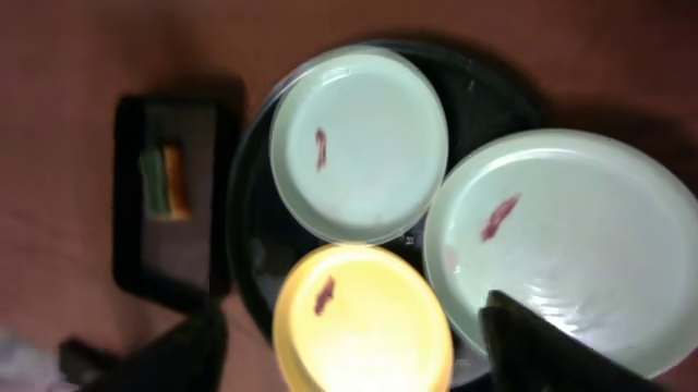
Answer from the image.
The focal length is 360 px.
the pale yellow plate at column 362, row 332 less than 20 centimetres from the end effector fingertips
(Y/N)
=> N
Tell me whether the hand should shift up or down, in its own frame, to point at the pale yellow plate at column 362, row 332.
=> down
